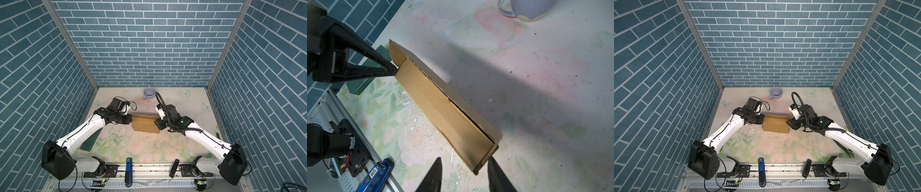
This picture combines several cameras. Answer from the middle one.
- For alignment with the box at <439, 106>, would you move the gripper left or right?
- Left
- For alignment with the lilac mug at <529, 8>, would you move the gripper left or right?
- Right
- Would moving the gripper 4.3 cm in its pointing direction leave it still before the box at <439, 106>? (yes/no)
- Yes
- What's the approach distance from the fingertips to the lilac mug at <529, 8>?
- 255 mm
